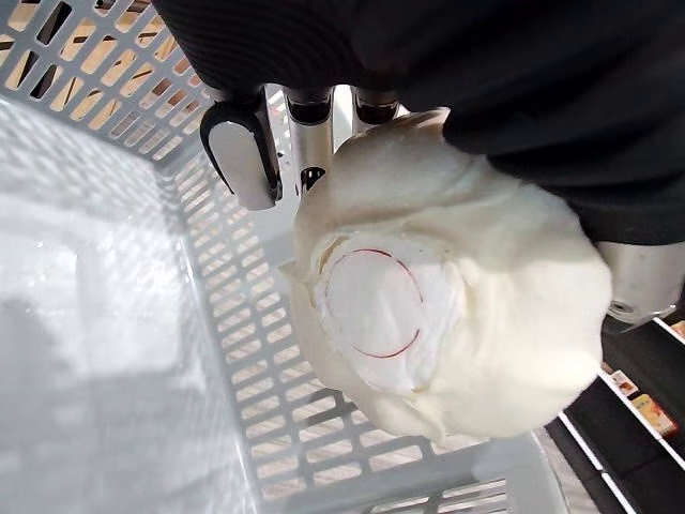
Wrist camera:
**I'd like to know which is nearer the camera: the surface at (502,421) or the surface at (30,94).**
The surface at (502,421)

**Camera-to-surface at (51,94) range? Roughly is fine.**
22 cm

**how far is the surface at (360,429) from the surface at (260,414) in real life
Roughly is fine.**
9 cm

